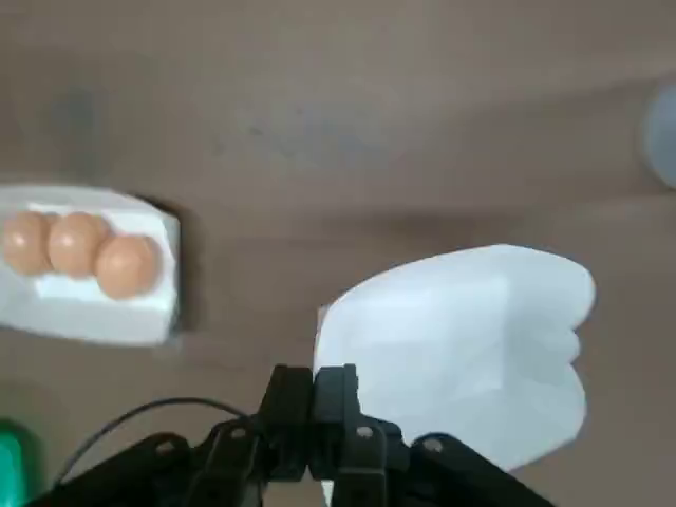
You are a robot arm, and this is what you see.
Find the distance between point (x=29, y=135) and the camera.
13.6 inches

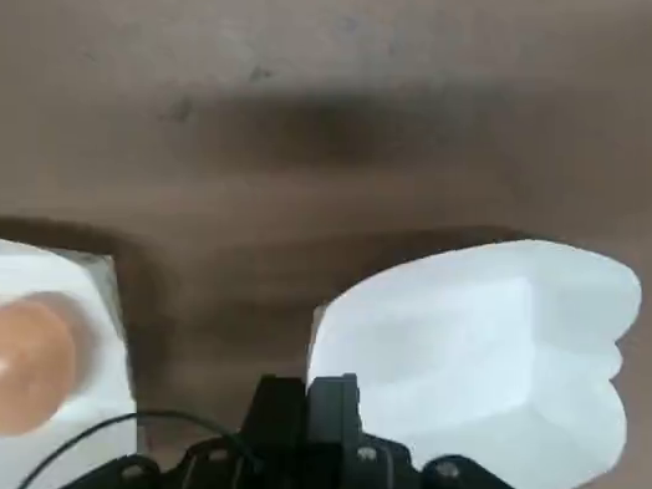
Find the distance between the snack box seen at (x=497, y=351) and the camera.
9.2 inches

